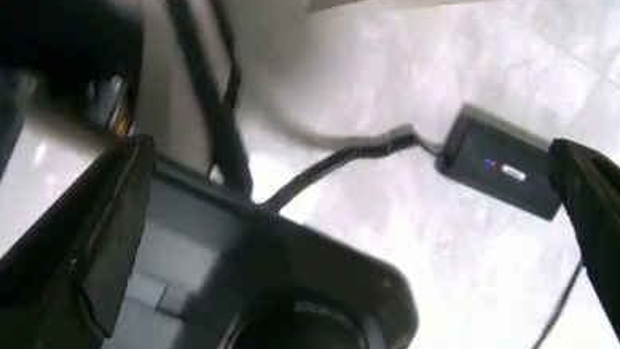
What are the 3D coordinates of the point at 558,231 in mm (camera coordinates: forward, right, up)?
(917, 441, -102)

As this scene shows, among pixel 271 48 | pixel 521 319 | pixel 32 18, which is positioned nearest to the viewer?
pixel 32 18

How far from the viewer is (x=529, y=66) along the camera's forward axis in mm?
777

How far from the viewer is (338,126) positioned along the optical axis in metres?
0.794

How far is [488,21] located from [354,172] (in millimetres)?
300

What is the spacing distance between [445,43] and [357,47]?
0.420ft

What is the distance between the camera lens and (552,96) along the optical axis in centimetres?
81.2

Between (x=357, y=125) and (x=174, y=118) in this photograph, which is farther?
(x=357, y=125)

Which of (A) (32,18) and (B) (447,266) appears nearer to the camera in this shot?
(A) (32,18)

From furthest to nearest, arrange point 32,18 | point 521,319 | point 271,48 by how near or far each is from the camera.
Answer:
point 521,319 → point 271,48 → point 32,18

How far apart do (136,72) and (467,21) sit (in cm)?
47.5

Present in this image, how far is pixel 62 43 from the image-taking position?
1.612 feet

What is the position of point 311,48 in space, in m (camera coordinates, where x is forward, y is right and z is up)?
(0.750, 0.002, 0.182)

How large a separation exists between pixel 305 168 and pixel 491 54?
0.327 m

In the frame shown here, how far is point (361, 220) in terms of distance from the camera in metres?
0.861

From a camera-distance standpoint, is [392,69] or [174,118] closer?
[174,118]

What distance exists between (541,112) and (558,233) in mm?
237

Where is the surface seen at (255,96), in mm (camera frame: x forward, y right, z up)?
(765, -79, 115)

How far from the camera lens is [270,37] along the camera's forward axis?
0.741m

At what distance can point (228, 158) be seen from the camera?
56.5 centimetres

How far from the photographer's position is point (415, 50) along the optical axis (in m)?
0.760

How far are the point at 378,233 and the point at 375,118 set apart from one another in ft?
0.665

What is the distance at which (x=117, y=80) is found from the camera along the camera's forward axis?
514 mm
